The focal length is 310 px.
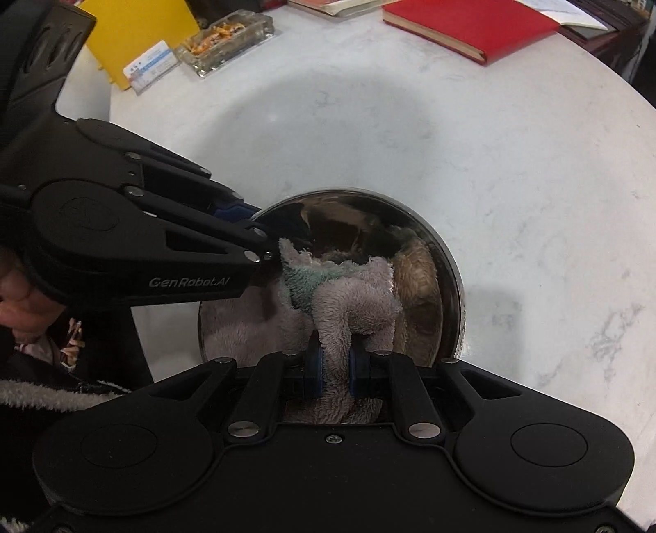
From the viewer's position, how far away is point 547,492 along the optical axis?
0.106 ft

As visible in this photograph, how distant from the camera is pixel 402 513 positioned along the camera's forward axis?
0.119 ft

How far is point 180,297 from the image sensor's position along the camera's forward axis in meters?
0.099

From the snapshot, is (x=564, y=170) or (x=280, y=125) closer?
(x=564, y=170)

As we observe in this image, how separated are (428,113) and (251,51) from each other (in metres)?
0.298

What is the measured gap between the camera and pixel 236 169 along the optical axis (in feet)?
0.883

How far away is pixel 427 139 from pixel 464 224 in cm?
8.7

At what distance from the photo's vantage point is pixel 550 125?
225 mm

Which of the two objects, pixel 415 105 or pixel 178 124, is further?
pixel 178 124

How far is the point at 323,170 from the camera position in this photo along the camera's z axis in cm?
24.8

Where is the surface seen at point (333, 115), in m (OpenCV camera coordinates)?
(0.000, -0.149, 0.271)

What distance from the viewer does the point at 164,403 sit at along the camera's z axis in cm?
6.0

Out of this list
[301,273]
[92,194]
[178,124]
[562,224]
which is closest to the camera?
[92,194]

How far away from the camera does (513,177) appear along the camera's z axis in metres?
0.213

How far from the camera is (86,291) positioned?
6.6 centimetres

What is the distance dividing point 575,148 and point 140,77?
647 mm

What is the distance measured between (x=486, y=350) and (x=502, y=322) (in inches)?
0.87

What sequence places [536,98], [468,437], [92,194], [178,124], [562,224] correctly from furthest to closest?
1. [178,124]
2. [536,98]
3. [562,224]
4. [92,194]
5. [468,437]

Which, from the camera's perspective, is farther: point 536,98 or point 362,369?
point 536,98

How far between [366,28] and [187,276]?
16.88 inches

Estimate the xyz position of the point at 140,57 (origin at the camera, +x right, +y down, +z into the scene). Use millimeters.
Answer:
(-350, -385, 371)

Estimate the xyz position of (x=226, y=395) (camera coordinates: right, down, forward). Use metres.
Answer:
(-0.030, 0.036, 0.079)

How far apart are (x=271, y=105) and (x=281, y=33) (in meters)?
0.203
